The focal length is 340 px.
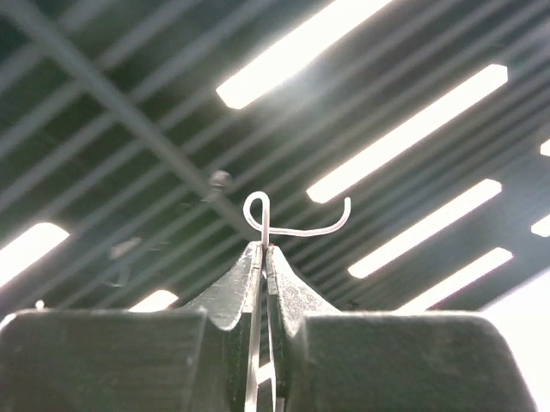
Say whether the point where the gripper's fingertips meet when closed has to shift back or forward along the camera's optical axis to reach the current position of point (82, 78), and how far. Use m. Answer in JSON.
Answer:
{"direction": "forward", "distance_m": 0.953}

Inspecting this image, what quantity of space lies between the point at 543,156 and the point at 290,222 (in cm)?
184.1

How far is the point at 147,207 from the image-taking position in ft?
5.035

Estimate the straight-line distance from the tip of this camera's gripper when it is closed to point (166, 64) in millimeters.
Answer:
1182

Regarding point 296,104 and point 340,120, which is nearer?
point 296,104

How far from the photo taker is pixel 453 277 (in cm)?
270.7

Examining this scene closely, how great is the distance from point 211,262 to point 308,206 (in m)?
0.625

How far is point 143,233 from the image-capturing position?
164.5 centimetres

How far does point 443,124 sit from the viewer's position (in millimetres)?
1754

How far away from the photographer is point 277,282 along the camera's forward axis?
9.5cm

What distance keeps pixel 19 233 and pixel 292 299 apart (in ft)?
5.662

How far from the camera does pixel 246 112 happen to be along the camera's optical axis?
137.6 cm

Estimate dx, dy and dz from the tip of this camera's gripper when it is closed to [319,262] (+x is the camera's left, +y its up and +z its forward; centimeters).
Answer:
(-32.8, -32.2, 201.3)

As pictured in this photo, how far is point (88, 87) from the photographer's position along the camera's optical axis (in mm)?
1123

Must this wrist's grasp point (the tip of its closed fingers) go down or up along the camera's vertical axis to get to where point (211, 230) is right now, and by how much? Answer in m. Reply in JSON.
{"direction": "down", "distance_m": 0.090}

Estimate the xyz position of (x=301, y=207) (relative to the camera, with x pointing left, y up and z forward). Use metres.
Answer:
(-0.181, 0.011, 1.859)

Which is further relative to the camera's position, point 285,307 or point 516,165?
point 516,165

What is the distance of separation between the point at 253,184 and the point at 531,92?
165.6cm

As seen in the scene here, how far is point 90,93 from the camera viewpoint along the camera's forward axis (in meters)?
1.157

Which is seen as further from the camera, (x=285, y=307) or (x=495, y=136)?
(x=495, y=136)

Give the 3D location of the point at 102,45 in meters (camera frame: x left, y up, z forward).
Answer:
(0.534, 0.527, 1.075)

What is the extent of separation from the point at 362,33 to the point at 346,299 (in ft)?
6.108

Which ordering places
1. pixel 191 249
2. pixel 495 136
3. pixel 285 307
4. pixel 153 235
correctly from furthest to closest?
1. pixel 495 136
2. pixel 191 249
3. pixel 153 235
4. pixel 285 307

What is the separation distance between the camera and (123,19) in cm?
104.8

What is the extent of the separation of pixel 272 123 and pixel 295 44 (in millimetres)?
317

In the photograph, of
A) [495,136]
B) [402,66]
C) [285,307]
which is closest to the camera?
[285,307]

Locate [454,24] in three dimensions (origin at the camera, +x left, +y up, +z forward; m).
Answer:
(-0.810, 0.806, 1.451)
